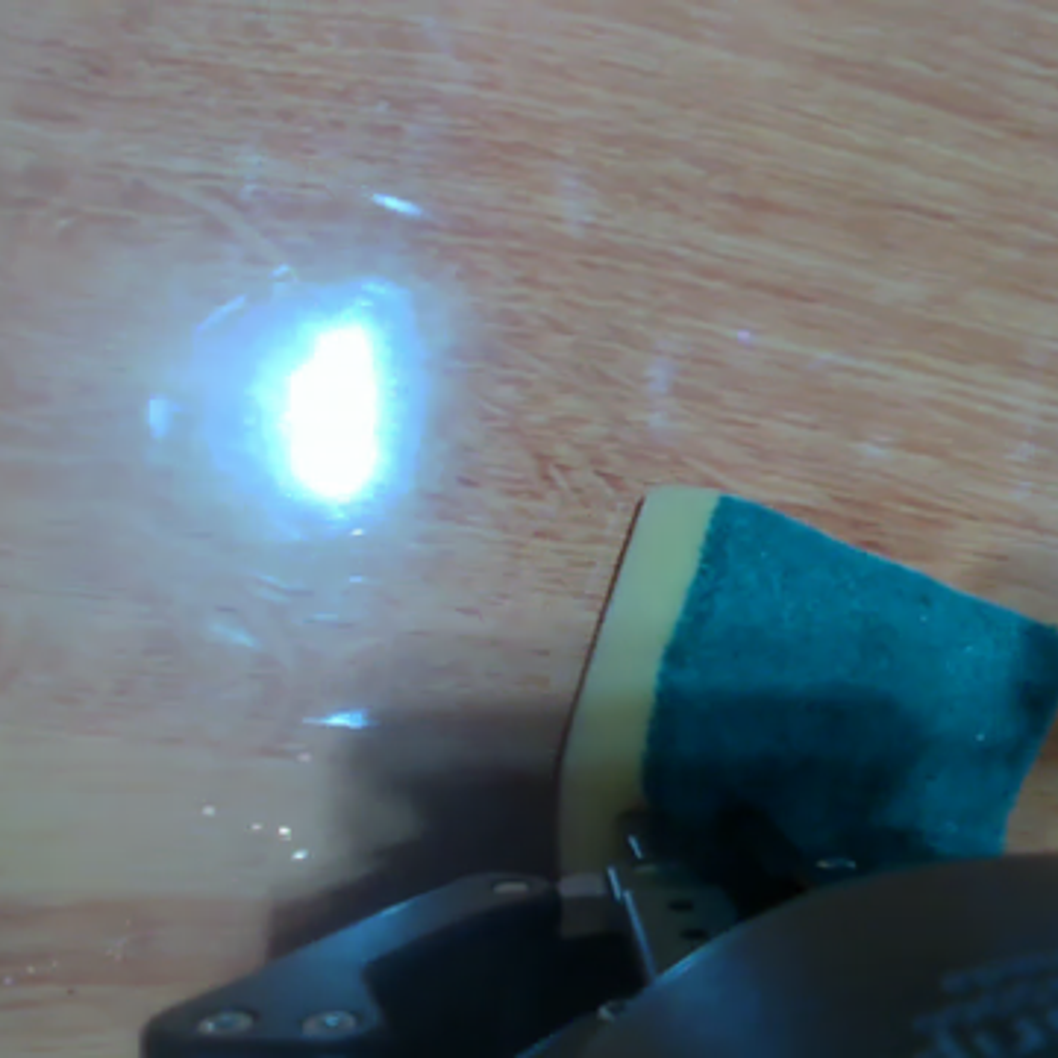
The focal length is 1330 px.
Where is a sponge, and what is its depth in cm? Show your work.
Position in the image: (818, 695)
Opposite edges: (588, 664), (1012, 805)
Size in pixels = sqrt((1012 - 588)^2 + (805 - 664)^2) = 447 px
Physical size: about 7.7 cm
Distance from the camera = focal length * physical size / size in pixels = 1330 * 7.7 / 447 = 22.9 cm
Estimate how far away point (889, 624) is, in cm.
22.3
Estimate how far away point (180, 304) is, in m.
0.239
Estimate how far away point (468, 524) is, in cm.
24.3
